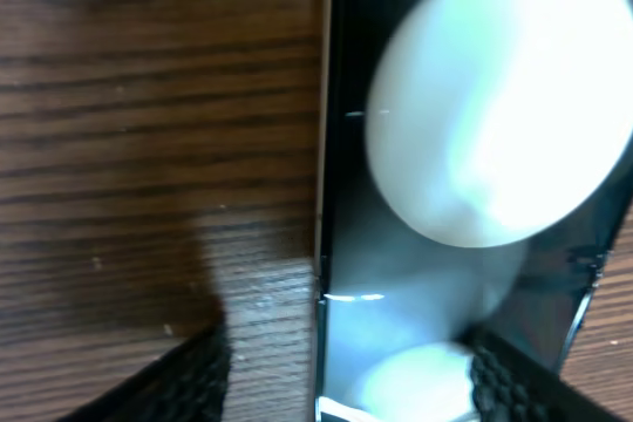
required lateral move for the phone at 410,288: right
